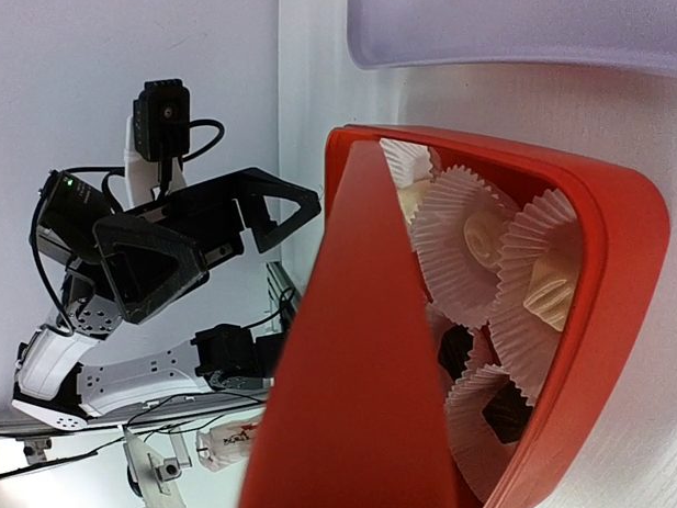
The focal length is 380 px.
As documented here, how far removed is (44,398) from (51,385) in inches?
1.42

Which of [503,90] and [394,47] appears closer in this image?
[503,90]

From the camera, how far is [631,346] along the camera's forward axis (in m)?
0.111

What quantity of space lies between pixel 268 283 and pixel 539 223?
614 millimetres

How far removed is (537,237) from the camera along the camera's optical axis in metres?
0.137

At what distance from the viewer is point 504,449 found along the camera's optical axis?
16.8cm

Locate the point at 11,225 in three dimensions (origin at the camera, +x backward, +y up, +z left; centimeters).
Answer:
(-46.1, 4.8, 54.2)

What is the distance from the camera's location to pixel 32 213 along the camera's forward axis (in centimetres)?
47.2

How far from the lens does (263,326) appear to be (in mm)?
725

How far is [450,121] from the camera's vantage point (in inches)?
7.92

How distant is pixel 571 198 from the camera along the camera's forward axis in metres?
0.080

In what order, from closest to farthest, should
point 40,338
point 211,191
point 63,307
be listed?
point 211,191
point 63,307
point 40,338

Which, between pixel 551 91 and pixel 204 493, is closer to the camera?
pixel 551 91

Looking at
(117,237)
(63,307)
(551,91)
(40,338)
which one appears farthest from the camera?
(40,338)

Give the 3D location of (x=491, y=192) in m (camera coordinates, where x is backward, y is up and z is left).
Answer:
(-0.144, 0.025, -0.062)

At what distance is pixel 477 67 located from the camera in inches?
6.70

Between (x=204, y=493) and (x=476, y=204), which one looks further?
(x=204, y=493)

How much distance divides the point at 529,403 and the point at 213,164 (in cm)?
55.2

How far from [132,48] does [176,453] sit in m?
0.830

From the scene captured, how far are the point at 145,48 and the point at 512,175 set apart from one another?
55.1 centimetres

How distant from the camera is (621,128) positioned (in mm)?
107

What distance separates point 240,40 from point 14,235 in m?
0.495

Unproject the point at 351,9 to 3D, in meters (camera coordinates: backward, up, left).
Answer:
(-0.261, 0.198, -0.012)
